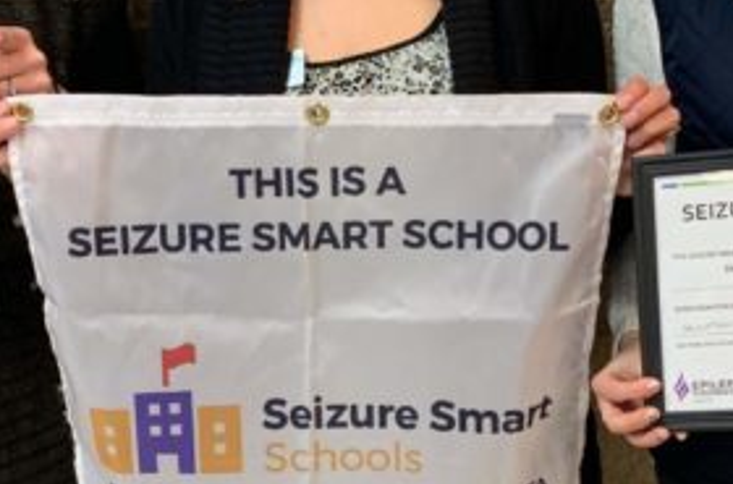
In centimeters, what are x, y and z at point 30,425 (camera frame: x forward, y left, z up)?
(155, 38, -21)

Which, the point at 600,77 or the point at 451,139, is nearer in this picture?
the point at 451,139

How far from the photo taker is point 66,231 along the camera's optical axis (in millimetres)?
1325

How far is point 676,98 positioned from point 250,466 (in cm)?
58

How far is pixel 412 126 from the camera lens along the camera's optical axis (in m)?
1.28

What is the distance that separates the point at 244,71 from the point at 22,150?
0.86 ft

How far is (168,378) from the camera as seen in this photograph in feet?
4.52

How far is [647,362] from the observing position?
1.33m

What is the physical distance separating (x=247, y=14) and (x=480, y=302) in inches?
15.9

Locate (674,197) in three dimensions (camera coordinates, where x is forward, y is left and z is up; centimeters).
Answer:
(127, -29, 4)

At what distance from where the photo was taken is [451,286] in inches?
52.3

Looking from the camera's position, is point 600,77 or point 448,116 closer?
point 448,116

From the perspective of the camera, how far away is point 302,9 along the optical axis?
1463mm

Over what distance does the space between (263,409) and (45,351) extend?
328 mm

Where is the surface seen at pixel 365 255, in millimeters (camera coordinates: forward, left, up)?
(1321, 2, -12)

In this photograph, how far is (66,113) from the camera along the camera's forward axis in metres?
1.29

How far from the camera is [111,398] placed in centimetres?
139

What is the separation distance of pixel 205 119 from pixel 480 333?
1.12ft

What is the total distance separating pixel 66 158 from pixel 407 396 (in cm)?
41

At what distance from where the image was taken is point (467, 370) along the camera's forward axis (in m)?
1.35
